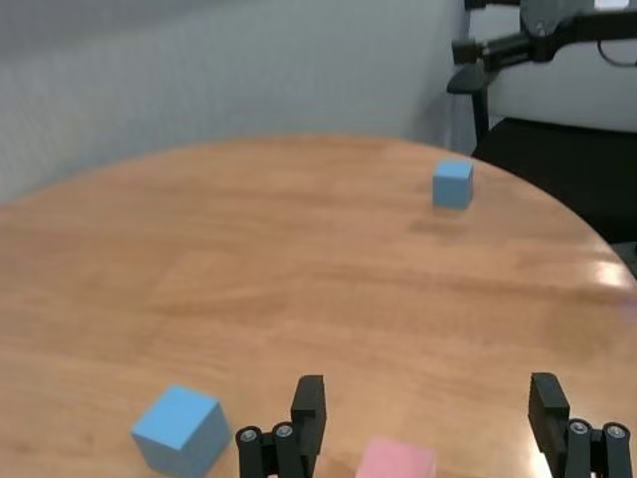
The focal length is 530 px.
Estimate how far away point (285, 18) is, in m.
0.78
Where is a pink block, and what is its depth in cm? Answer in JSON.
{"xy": [390, 465], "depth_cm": 22.0}
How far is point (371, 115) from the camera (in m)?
1.08
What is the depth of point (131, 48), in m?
0.58
